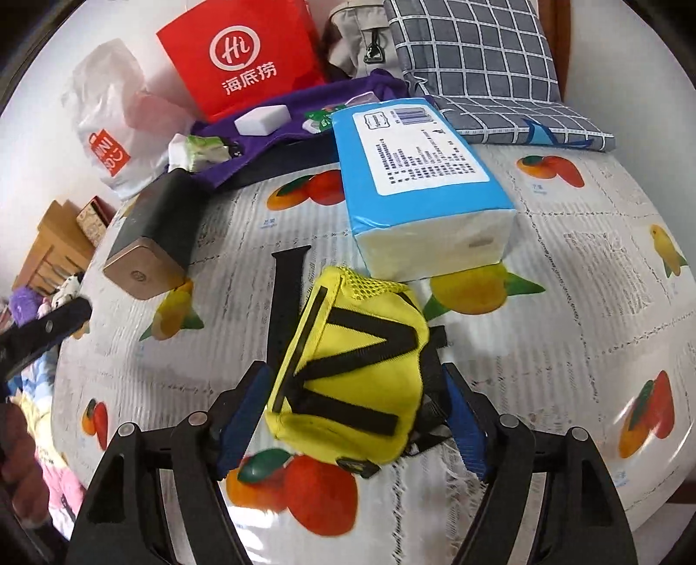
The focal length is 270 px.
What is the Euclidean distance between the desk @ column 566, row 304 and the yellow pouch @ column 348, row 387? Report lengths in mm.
147 millimeters

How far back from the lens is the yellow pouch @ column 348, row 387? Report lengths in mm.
126 millimeters

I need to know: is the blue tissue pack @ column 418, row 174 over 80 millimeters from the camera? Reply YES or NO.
YES

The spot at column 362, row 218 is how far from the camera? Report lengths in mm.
126 millimeters

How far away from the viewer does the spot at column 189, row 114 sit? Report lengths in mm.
347 millimeters

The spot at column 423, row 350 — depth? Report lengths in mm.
128 millimeters

